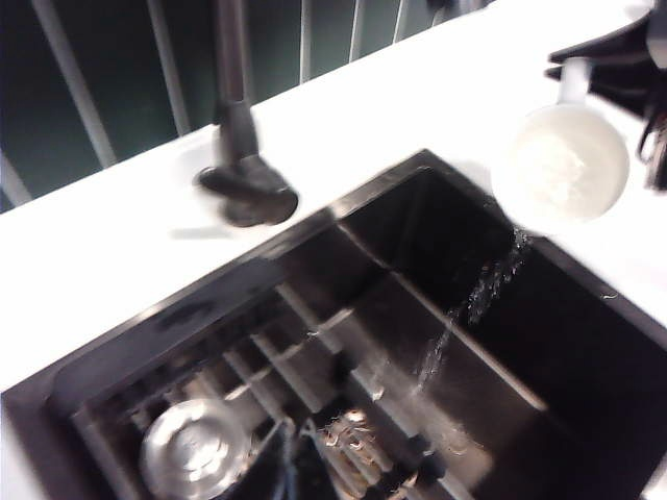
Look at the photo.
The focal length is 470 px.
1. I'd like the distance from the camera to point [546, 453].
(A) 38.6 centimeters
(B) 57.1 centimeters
B
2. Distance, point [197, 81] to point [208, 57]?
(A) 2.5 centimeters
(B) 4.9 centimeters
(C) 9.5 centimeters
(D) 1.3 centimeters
A
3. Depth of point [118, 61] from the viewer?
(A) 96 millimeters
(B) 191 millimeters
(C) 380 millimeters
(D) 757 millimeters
C
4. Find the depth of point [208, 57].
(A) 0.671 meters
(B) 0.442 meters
B
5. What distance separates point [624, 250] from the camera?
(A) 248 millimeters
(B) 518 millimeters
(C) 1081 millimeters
B
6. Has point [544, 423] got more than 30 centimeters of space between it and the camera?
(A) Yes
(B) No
A
